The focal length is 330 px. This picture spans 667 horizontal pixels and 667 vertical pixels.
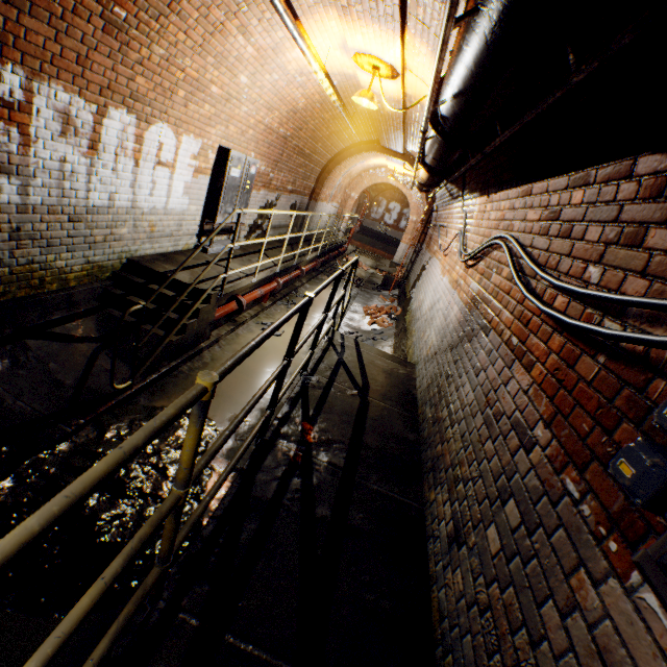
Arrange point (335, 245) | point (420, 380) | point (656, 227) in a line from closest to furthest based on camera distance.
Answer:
point (656, 227) < point (420, 380) < point (335, 245)

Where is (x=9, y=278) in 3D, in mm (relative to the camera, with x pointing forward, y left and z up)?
(3506, 3402, 575)

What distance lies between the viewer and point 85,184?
12.7 ft

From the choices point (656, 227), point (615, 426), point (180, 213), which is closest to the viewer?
point (615, 426)

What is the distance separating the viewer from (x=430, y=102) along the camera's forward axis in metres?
1.94

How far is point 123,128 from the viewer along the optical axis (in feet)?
13.1

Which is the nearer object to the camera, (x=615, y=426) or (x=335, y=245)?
(x=615, y=426)

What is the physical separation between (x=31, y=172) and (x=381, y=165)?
15.7 metres

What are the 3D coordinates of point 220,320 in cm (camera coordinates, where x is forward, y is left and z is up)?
(587, 199, 23)

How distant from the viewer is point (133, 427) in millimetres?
3447

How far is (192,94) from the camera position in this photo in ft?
15.3

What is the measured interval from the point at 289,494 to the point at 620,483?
1880 millimetres

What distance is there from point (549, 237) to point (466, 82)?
1.09m

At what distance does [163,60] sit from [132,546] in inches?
198

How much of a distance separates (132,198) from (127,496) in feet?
12.6

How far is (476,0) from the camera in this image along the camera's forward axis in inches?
46.6

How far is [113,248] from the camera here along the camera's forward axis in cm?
464

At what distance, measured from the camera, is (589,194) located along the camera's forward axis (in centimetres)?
177

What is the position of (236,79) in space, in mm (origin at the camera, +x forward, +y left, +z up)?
(5062, 1479, 3852)

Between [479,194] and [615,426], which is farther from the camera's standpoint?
[479,194]

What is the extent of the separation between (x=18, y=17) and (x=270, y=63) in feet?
11.1

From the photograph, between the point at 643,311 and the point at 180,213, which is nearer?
the point at 643,311

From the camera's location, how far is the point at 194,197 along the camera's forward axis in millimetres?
5887
